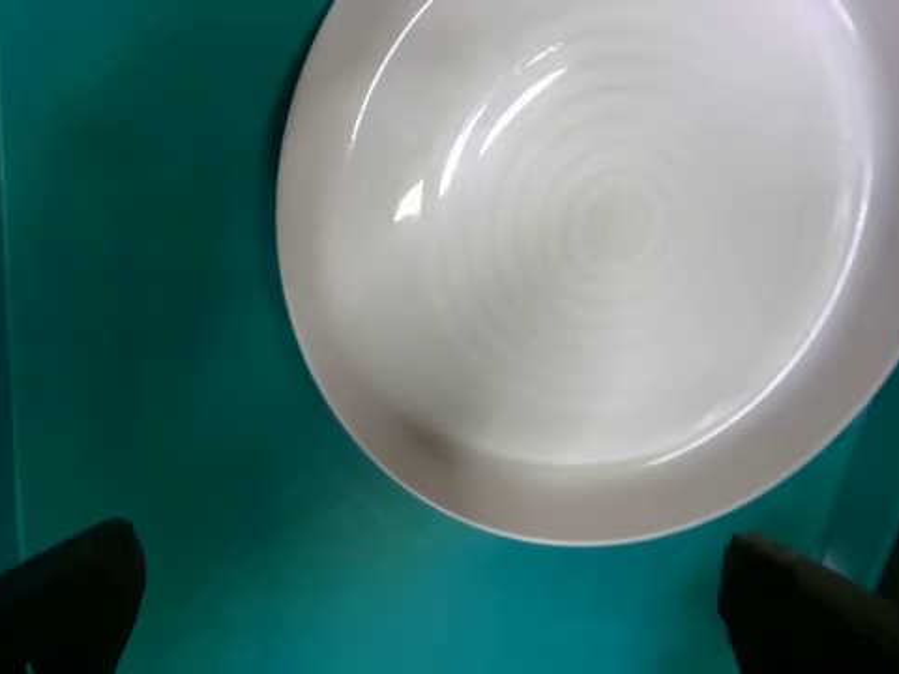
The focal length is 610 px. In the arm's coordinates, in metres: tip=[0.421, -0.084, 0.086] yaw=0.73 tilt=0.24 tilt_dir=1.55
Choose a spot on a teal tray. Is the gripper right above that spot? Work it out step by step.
Teal tray: at (118, 399)
Spot straight below the gripper: (384, 376)
Offset right in the picture ≈ -0.074 m
Offset up in the picture ≈ -0.005 m
Picture right, in the arm's axes = (cos(yaw), sin(yaw)) = (cos(0.73), sin(0.73)) = (0.745, 0.667)
Picture up, in the arm's axes = (-sin(yaw), cos(yaw)) = (-0.667, 0.745)
Move = offset right × picture right + offset up × picture up = -0.074 × (0.745, 0.667) + (-0.005) × (-0.667, 0.745) = (-0.052, -0.053) m
Goal = tip + move = (0.421, -0.084) + (-0.052, -0.053) = (0.369, -0.137) m
Length of the move = √((-0.052)² + (-0.053)²) = 0.074 m
Lined up (within 0.02 m)? 0.074 ≥ 0.02, so no
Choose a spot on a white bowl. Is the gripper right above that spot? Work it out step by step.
White bowl: at (622, 193)
Spot straight below the gripper: (384, 376)
Offset right in the picture ≈ 0.069 m
Offset up in the picture ≈ 0.052 m
Picture right, in the arm's axes = (cos(yaw), sin(yaw)) = (cos(0.73), sin(0.73)) = (0.745, 0.667)
Picture up, in the arm's axes = (-sin(yaw), cos(yaw)) = (-0.667, 0.745)
Move = offset right × picture right + offset up × picture up = 0.069 × (0.745, 0.667) + 0.052 × (-0.667, 0.745) = (0.017, 0.085) m
Goal = tip + move = (0.421, -0.084) + (0.017, 0.085) = (0.438, 0.001) m
Length of the move = √(0.017² + 0.085²) = 0.087 m
Lined up (within 0.02 m)? 0.087 ≥ 0.02, so no
